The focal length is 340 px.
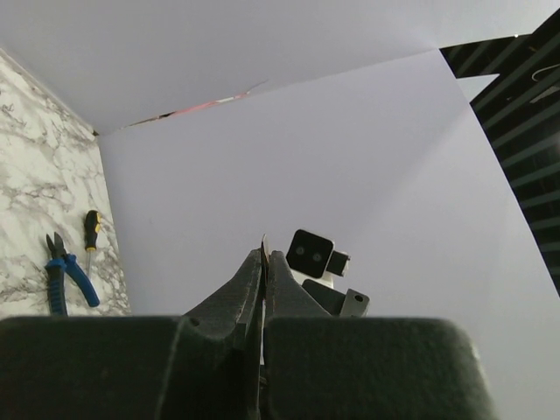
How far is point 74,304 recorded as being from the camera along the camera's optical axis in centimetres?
54.4

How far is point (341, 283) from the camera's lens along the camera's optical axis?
77.4 centimetres

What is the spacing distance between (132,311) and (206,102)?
0.536 metres

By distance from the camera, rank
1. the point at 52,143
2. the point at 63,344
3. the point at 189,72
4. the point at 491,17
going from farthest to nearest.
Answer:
the point at 491,17 > the point at 189,72 > the point at 52,143 > the point at 63,344

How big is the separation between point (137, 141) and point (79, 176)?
8.55 inches

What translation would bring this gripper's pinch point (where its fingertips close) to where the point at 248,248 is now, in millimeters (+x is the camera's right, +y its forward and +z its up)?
(-74, 664, -63)

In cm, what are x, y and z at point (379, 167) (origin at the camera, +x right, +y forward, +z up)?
(23.8, 84.7, 11.6)

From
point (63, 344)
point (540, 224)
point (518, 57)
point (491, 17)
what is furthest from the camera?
point (540, 224)

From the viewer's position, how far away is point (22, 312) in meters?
0.427

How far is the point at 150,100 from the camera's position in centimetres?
80.0

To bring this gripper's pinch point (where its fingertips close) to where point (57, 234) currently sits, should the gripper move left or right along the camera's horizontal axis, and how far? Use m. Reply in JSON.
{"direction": "left", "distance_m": 0.343}

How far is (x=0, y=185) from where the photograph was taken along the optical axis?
45.5cm

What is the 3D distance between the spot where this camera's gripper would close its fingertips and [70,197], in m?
0.617

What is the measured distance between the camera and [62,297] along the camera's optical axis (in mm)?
490

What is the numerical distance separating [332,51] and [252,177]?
35.8 cm

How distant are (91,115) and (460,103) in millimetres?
913

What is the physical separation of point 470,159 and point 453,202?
12.4 cm

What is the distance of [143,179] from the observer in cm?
84.4

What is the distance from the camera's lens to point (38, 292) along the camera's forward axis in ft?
1.532

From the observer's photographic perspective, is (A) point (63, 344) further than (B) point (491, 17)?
No

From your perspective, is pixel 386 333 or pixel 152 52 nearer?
pixel 386 333

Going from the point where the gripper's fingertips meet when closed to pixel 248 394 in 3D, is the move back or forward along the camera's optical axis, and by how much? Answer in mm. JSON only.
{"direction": "back", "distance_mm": 79}

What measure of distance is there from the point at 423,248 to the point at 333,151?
316 millimetres

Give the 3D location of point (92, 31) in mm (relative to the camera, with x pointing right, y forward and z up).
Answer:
(-324, 575, 309)

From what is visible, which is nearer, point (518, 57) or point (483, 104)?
point (518, 57)

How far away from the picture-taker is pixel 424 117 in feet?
2.881

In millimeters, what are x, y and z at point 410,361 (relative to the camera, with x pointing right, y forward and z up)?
(12, 31, -13)
